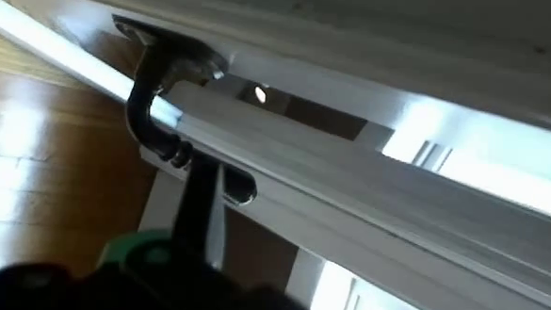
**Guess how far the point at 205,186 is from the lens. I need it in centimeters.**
14.6

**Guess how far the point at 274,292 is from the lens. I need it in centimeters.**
10.1

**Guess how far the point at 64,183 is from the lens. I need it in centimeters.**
135.6

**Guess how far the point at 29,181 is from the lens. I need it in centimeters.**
130.3

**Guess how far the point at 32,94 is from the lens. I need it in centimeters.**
125.1

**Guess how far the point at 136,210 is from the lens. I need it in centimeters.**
150.5

